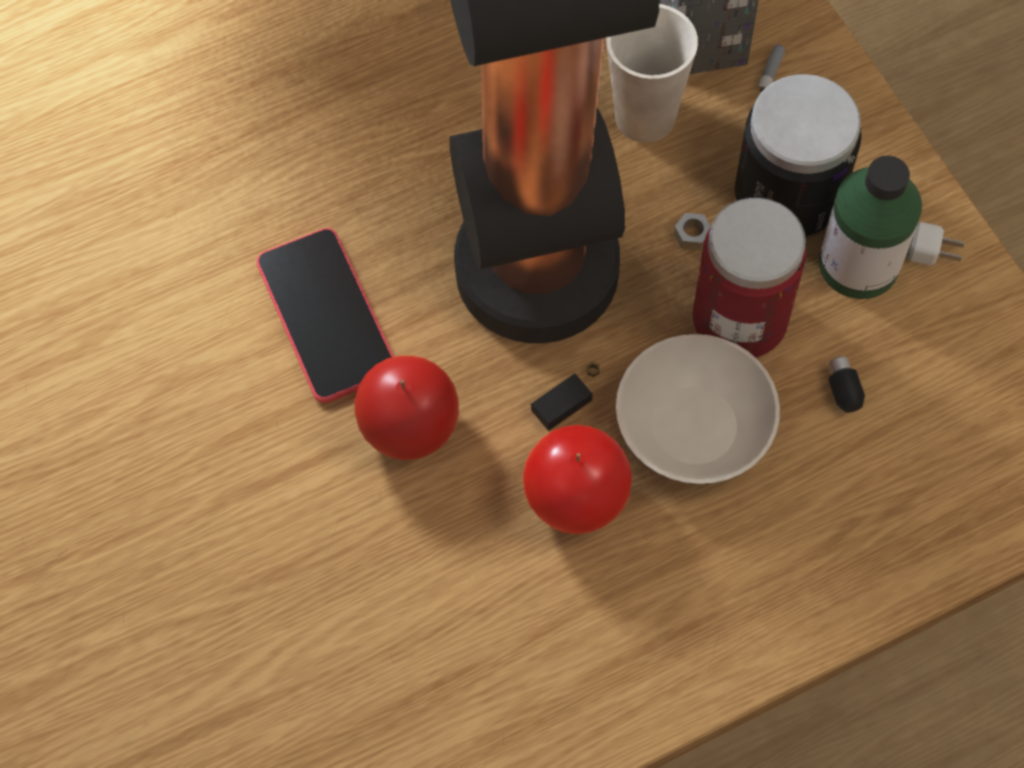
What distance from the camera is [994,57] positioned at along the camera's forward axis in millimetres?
2493

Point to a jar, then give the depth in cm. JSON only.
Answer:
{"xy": [750, 274], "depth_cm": 124.8}

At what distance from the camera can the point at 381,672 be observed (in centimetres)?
126.4

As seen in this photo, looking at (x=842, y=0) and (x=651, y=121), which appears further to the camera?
(x=842, y=0)

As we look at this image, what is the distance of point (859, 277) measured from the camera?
4.435ft

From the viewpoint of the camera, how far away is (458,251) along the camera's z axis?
4.487 feet

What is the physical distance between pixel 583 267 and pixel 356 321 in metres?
0.181

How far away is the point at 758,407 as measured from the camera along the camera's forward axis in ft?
4.348

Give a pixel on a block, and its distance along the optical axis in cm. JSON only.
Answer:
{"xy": [561, 402], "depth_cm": 133.5}

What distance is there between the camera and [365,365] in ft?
4.453

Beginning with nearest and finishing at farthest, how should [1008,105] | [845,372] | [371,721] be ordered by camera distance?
[371,721], [845,372], [1008,105]

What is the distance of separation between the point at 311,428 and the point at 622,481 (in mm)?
249

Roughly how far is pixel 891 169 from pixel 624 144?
25.3cm

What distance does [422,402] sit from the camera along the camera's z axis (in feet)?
4.190

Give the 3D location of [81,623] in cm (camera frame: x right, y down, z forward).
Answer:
(-31.2, 17.4, 128.3)

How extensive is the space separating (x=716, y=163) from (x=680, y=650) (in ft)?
1.345

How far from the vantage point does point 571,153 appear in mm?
1162

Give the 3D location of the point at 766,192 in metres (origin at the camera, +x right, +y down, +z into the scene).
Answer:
(0.195, -0.147, 1.354)

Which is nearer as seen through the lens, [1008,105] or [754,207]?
[754,207]
